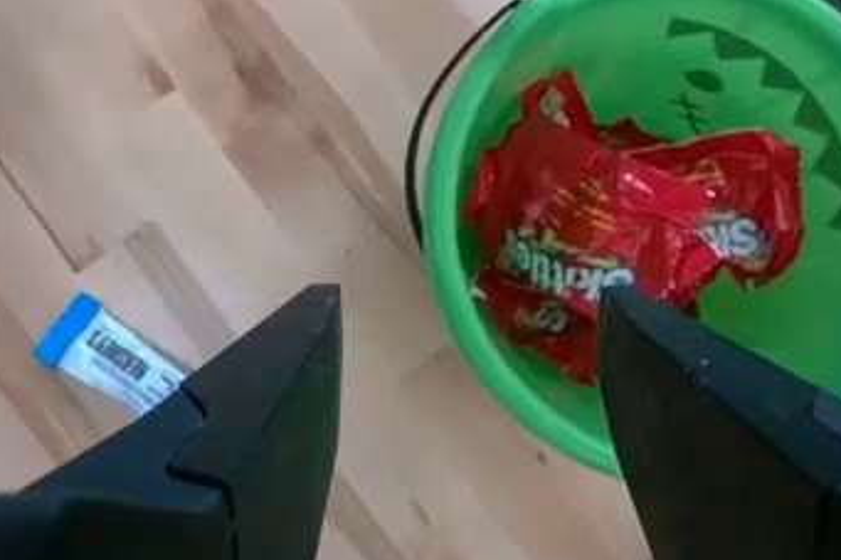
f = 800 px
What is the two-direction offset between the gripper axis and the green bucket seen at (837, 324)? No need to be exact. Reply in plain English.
In the tool frame, pointing the fingers straight at the green bucket seen at (837, 324) calls for a shift of 136 millimeters right and 83 millimeters down.
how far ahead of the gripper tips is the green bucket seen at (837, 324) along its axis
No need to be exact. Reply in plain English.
Moving straight along its axis, the tool tip reaches the level of the green bucket seen at (837, 324) after 147 millimeters.
